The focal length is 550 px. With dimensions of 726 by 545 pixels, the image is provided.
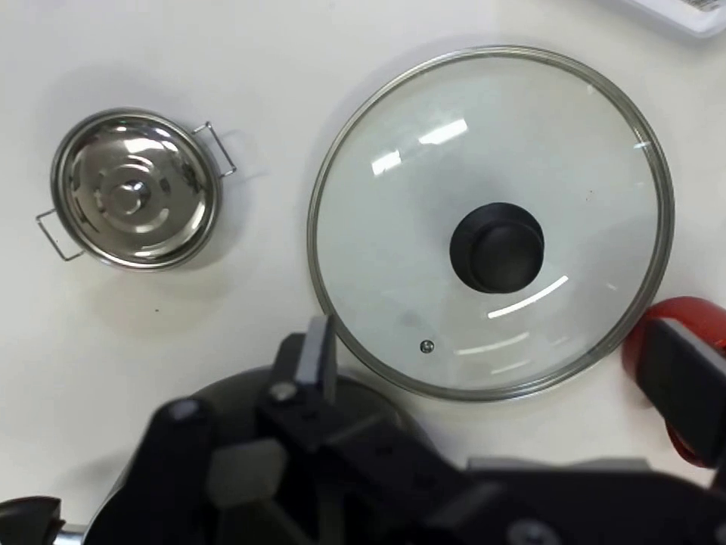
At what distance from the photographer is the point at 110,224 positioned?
13.61 inches

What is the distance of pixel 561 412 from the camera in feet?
1.443

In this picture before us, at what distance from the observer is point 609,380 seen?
1.415 feet

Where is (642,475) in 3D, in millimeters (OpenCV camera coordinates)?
(48, 35, 94)

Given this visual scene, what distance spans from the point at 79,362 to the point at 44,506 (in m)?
0.110

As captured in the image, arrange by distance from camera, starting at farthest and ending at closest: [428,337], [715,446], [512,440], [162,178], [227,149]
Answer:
[512,440] > [428,337] > [227,149] > [162,178] > [715,446]

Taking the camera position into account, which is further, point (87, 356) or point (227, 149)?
point (87, 356)

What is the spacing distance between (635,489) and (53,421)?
45.3 centimetres

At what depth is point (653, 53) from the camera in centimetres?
36.0

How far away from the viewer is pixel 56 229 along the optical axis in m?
0.391

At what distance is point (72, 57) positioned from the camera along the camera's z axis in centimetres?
35.9

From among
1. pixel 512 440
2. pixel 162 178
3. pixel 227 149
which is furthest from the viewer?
pixel 512 440

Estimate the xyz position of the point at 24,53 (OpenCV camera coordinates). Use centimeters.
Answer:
(-21.3, -13.8, 35.9)

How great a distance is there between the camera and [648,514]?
3.34 inches

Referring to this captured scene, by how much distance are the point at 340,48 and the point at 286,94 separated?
46 millimetres

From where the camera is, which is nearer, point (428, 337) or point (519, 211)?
point (519, 211)

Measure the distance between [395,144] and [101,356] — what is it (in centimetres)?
26.5

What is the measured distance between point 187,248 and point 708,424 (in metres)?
0.304

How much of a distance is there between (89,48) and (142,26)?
1.45 inches

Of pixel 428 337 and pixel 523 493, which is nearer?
pixel 523 493

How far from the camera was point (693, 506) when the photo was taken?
0.084m

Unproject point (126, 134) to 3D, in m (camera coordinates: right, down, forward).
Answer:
(-0.140, -0.082, 0.335)

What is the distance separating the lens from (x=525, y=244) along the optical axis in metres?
0.336
